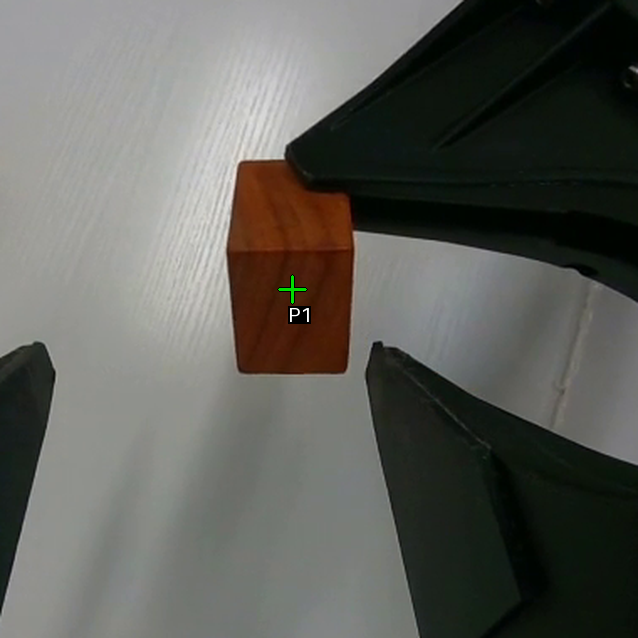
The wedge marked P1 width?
1.2 inches

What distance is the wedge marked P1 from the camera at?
6.2 inches

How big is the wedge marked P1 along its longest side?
2.1 inches

